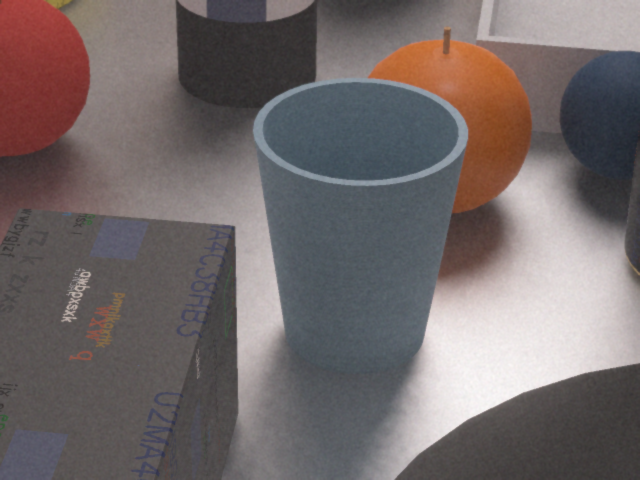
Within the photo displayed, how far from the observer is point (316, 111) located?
23.61 inches

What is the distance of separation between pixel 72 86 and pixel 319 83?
13.3 centimetres

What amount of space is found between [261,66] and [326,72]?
0.05 m

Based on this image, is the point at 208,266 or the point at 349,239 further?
the point at 349,239

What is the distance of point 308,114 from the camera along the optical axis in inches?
23.56

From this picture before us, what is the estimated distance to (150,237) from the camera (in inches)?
20.89

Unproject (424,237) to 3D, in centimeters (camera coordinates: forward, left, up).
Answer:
(56.8, -3.3, 0.1)

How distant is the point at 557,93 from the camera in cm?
72.4

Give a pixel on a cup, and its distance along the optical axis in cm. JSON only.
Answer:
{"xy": [358, 230], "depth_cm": 55.6}

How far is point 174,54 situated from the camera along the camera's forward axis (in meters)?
0.79

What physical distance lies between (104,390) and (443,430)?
14.4cm

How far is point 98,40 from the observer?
798 mm

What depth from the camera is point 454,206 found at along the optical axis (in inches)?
26.01

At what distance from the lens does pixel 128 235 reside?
53.1 centimetres

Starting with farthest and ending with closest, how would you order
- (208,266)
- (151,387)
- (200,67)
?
1. (200,67)
2. (208,266)
3. (151,387)

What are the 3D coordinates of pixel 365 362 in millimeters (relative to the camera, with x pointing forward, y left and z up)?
(594, -15, -41)

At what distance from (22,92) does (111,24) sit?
14.3 cm

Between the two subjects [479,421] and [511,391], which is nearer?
[479,421]
